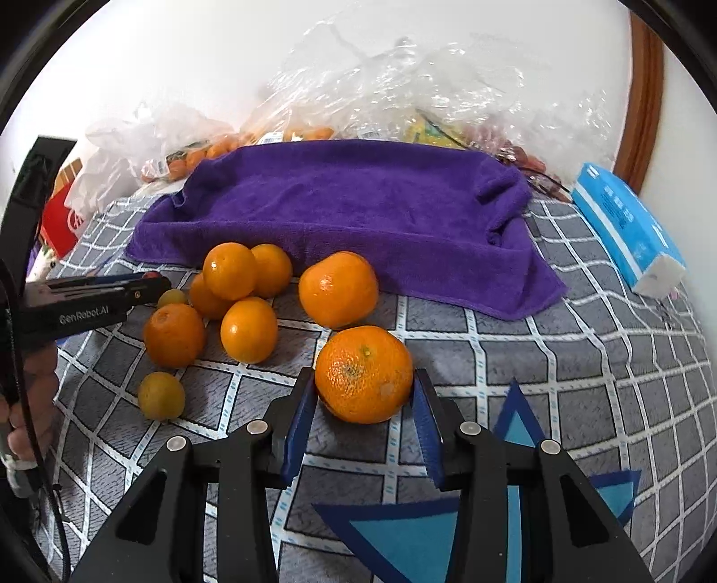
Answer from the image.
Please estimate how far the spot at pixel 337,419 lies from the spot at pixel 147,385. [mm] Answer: about 103 mm
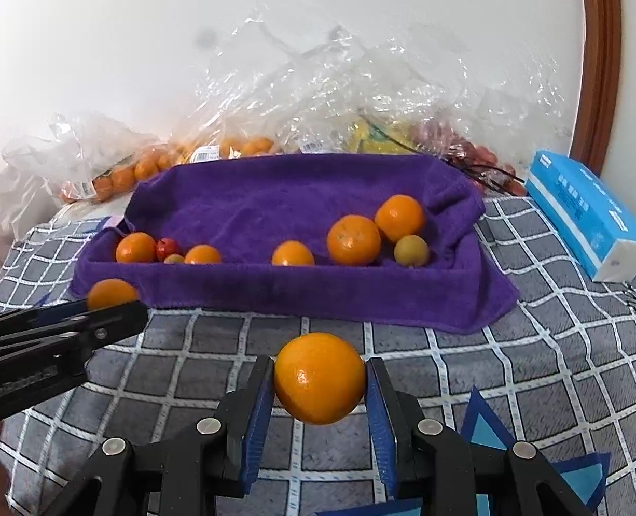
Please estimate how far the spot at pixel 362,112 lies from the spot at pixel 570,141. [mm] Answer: about 427 mm
